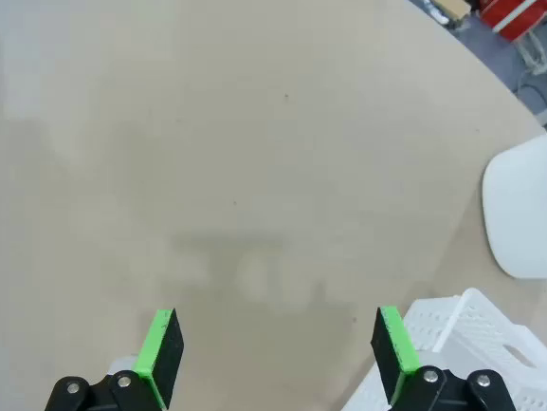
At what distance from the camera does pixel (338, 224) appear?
~0.263 m
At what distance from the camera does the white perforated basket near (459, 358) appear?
~0.255 m
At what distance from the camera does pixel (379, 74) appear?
~0.293 m
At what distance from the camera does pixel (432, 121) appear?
~0.294 m
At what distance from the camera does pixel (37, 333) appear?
~0.211 m
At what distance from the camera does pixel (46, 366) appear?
~0.207 m
